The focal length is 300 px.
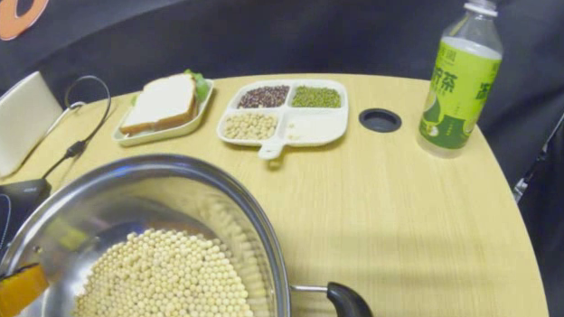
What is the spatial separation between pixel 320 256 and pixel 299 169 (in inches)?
4.78

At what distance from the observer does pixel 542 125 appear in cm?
55.8

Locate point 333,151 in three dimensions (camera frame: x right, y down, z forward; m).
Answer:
(0.061, -0.011, 0.341)

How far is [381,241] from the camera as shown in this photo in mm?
240

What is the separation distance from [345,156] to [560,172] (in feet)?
2.341

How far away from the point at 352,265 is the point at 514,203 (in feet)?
0.703

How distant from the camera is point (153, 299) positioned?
7.28 inches

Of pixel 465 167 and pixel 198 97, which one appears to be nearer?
pixel 465 167

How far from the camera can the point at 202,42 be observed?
579mm

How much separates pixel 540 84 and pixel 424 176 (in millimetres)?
566

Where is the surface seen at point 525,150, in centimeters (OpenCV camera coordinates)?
(69.5, -7.8, 62.9)

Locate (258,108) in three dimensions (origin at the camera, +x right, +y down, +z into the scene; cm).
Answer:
(-3.4, -7.9, 39.4)

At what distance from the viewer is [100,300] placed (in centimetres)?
18.7

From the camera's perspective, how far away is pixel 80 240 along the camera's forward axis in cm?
21.7

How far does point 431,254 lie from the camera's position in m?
0.221

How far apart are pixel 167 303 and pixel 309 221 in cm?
15.4

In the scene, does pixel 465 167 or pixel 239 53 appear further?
pixel 239 53

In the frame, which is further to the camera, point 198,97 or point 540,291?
point 198,97

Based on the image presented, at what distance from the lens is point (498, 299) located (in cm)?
17.2

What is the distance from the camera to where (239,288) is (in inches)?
7.22

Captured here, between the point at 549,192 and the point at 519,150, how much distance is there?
17.2cm

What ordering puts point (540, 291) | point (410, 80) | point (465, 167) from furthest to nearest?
point (410, 80), point (465, 167), point (540, 291)

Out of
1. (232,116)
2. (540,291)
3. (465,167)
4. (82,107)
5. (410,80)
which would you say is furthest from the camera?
(82,107)
